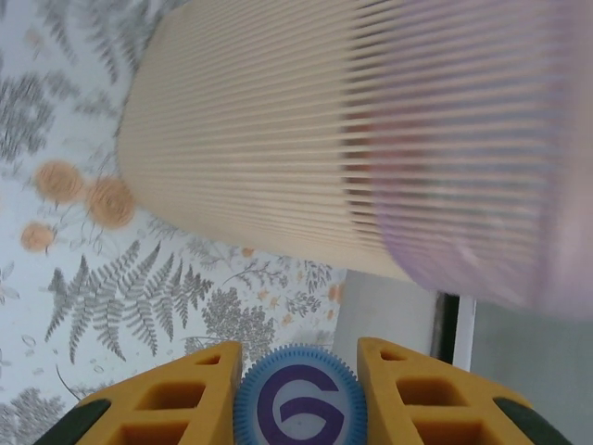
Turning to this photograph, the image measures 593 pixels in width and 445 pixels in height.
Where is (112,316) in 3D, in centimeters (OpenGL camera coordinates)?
(-14.3, -7.5, -28.8)

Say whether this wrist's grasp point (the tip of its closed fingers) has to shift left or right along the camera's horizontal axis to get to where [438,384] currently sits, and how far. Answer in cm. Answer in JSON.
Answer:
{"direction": "right", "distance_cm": 2.6}

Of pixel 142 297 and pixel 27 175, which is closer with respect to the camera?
pixel 27 175

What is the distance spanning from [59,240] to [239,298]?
0.210 m

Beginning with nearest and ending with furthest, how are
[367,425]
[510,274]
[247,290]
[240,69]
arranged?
[367,425] < [510,274] < [240,69] < [247,290]

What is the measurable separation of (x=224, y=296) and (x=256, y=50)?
0.267 metres

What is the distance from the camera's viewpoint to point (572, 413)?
1.780ft

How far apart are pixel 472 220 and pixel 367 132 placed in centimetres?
5.8

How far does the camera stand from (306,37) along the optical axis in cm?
18.5

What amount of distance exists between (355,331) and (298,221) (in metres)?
0.624

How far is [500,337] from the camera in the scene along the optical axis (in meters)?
0.618

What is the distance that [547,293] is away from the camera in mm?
155

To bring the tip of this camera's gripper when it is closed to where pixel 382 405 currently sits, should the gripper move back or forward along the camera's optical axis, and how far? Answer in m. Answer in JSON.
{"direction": "back", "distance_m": 0.032}

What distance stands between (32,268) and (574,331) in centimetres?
71.5

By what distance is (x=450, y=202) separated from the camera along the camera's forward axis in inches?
5.76

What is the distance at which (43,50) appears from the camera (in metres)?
0.236

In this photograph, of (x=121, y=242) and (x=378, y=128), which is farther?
(x=121, y=242)

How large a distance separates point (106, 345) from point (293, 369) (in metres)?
0.259

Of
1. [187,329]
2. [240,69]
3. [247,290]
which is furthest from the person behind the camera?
[247,290]

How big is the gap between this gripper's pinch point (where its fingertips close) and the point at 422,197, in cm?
9.2

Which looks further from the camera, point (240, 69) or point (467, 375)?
point (240, 69)

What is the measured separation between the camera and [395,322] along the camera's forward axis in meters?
0.736

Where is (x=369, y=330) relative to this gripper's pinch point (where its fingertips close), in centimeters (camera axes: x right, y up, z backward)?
(15.8, -18.9, -66.4)

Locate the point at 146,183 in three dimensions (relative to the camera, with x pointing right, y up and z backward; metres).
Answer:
(-0.108, 0.029, -0.270)

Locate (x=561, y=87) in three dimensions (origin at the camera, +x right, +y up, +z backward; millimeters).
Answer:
(88, 44, -119)

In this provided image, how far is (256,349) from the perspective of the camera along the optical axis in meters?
0.452

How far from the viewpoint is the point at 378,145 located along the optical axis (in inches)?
6.34
